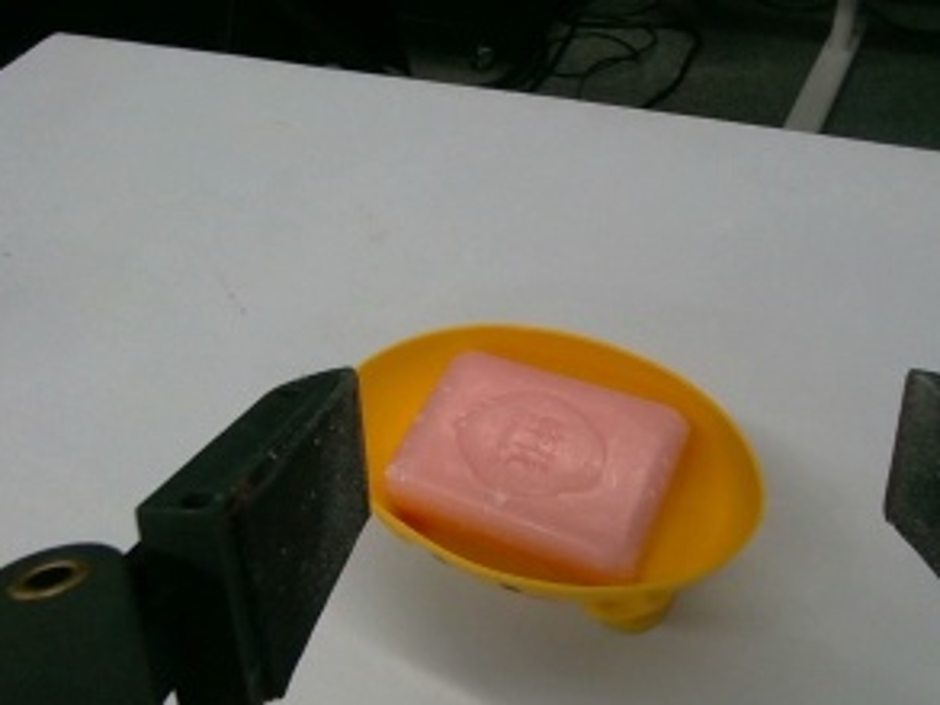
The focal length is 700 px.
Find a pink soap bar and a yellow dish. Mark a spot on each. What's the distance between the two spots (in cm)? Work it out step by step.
Pink soap bar: pixel (530, 466), depth: about 18.8 cm
Yellow dish: pixel (713, 498), depth: about 19.1 cm
Offset across the image: about 5.1 cm
Depth offset = 19.1 - 18.8 = 0.3 cm
Distance = sqrt(offset across the image^2 + depth offset^2) = sqrt(5.1^2 + 0.3^2) = 5.1 cm
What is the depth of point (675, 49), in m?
1.500
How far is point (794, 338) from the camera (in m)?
0.269
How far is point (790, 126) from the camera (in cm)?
130.9
